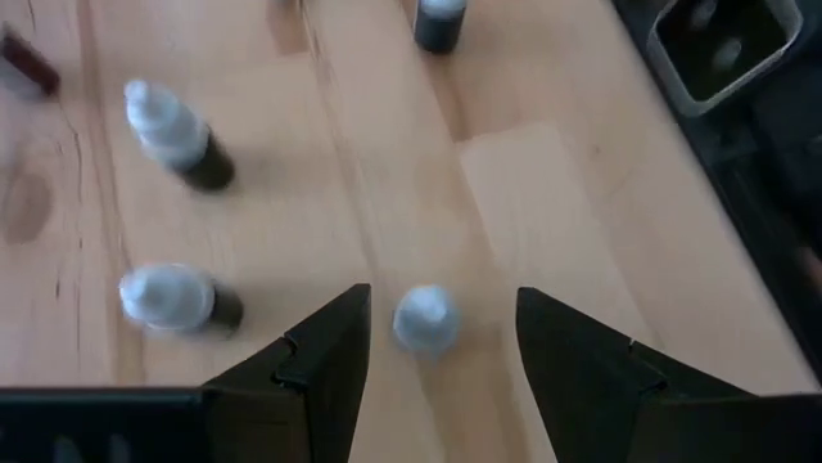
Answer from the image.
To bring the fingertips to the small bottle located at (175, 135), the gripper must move 79 millimetres left, 42 millimetres up and 25 millimetres forward.
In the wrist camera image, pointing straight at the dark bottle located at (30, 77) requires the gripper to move up.
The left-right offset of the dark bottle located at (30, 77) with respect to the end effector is 151 millimetres left.
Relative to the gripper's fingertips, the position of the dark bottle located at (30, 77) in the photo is higher.
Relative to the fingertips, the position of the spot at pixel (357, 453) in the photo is lower.
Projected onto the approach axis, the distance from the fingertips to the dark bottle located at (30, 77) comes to 64 millimetres.
